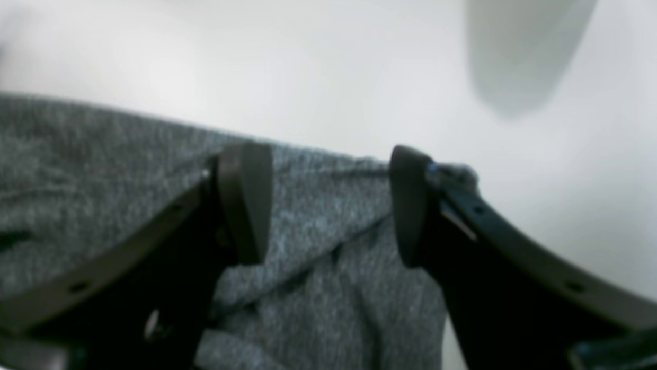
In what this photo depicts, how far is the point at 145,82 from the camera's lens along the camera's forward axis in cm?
18.8

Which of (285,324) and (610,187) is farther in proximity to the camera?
(610,187)

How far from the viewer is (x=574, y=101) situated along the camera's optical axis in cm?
22.9

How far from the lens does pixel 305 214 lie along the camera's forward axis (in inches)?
6.09

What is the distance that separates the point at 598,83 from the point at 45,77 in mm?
406

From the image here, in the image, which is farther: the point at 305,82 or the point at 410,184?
the point at 305,82

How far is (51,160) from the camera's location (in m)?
0.150

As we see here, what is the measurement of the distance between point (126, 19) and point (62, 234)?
0.489 feet

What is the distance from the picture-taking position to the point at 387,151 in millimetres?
197

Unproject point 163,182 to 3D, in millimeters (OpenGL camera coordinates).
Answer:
(-90, 2, -158)

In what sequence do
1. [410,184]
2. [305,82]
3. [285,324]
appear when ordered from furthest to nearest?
[305,82] → [285,324] → [410,184]

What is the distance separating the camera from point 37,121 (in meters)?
0.157

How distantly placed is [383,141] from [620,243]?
188 mm

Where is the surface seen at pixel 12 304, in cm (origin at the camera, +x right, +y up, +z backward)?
(-5.3, -2.0, -4.8)

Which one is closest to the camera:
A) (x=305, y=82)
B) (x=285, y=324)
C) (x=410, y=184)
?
(x=410, y=184)

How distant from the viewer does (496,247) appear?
2.46 inches

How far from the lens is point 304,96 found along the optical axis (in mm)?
199

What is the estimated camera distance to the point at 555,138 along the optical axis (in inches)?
8.58

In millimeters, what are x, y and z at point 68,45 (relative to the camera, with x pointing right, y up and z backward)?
(-168, 90, -187)

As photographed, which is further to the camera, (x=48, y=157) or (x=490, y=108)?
(x=490, y=108)

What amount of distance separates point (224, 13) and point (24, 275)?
0.628ft

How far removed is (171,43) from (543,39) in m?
0.290

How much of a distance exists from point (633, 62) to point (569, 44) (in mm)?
65
